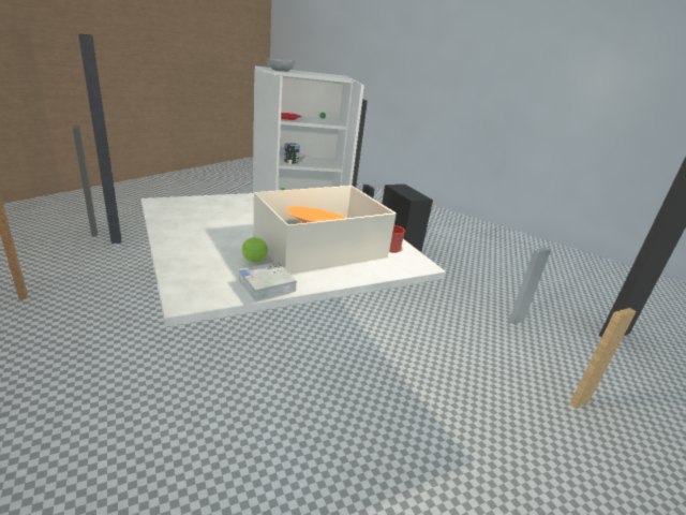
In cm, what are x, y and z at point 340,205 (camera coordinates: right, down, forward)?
(-1.1, -20.7, 166.7)

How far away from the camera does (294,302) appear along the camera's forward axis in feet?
4.013

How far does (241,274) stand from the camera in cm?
122.3

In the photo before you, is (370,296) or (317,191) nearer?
(317,191)

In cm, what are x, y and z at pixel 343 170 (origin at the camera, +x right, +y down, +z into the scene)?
(0.3, -55.0, 263.4)

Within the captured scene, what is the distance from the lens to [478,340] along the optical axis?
8.390 ft

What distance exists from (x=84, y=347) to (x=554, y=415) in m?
2.393

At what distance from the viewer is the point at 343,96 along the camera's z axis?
2627 millimetres

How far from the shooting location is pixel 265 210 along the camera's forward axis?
138.7 centimetres

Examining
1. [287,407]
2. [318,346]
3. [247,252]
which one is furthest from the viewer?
[318,346]

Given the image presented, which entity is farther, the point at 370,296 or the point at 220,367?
the point at 370,296

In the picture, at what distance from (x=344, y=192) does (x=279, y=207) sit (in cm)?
27.6

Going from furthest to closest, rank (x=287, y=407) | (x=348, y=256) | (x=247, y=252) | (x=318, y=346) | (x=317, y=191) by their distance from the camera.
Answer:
1. (x=318, y=346)
2. (x=287, y=407)
3. (x=317, y=191)
4. (x=348, y=256)
5. (x=247, y=252)

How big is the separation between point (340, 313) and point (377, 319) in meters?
0.239

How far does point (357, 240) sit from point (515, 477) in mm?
1224

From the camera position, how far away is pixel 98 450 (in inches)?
64.56

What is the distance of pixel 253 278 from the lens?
1204mm

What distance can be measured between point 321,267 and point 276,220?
21.2 centimetres

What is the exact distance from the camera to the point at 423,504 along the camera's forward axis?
1.590 m

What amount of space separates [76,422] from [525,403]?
6.801 ft

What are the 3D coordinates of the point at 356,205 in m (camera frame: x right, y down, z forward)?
(0.052, -0.203, 1.637)

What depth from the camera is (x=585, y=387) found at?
2.069 m
